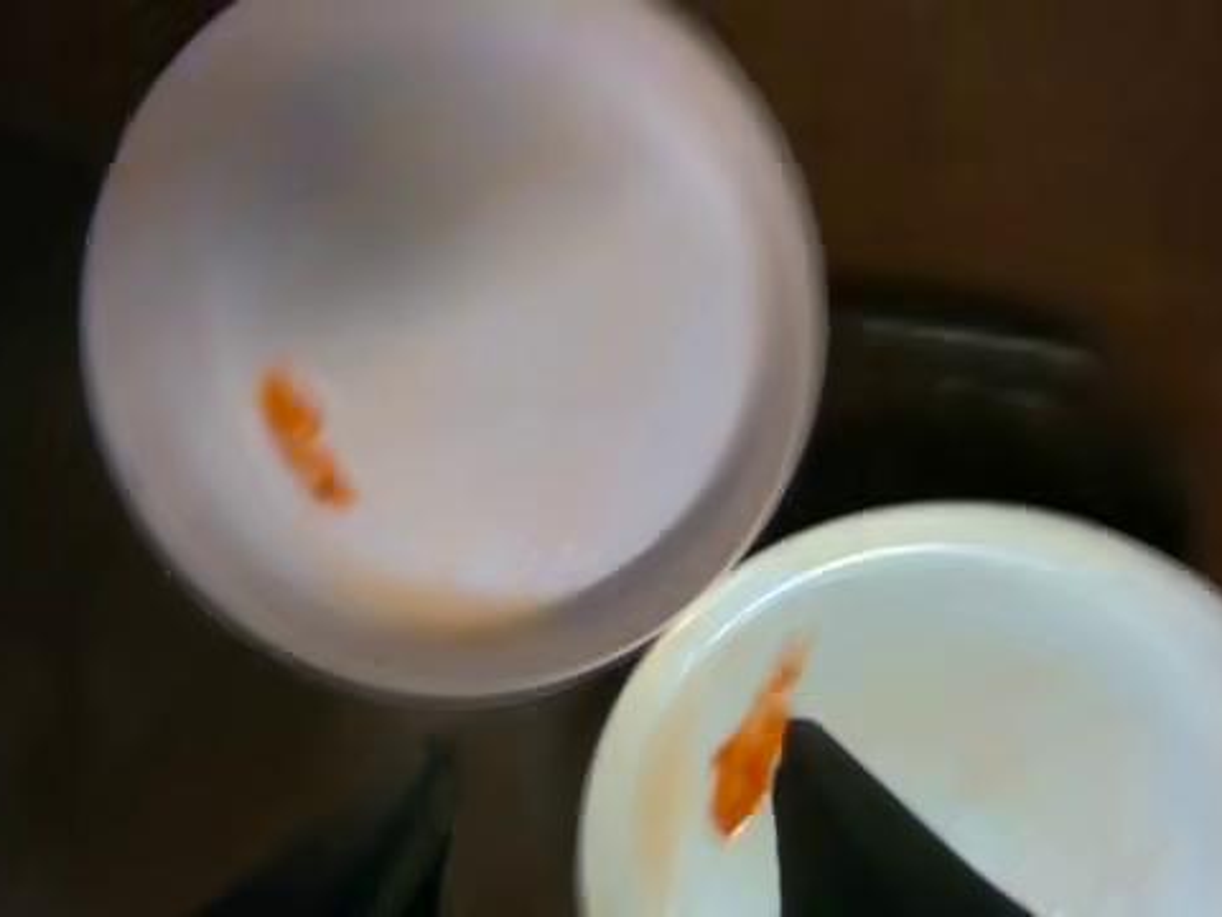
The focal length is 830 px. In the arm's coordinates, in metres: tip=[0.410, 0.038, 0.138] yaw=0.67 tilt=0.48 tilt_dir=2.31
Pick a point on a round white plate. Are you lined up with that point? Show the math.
Round white plate: at (1057, 691)
Spot straight below the gripper: (630, 601)
Error right in the picture ≈ 0.119 m
Error up in the picture ≈ -0.023 m
Picture right, in the arm's axes = (cos(yaw), sin(yaw)) = (cos(0.67), sin(0.67)) = (0.784, 0.621)
Picture up, in the arm's axes = (-sin(yaw), cos(yaw)) = (-0.621, 0.784)
Move = error right * picture right + error up * picture up = 0.119 * (0.784, 0.621) + (-0.023) * (-0.621, 0.784) = (0.108, 0.056) m
New position = tip + move = (0.410, 0.038) + (0.108, 0.056) = (0.518, 0.094) m
Length of the move = sqrt(0.108^2 + 0.056^2) = 0.122 m
Lined up (within 0.02 m)? 0.122 >= 0.02, so no
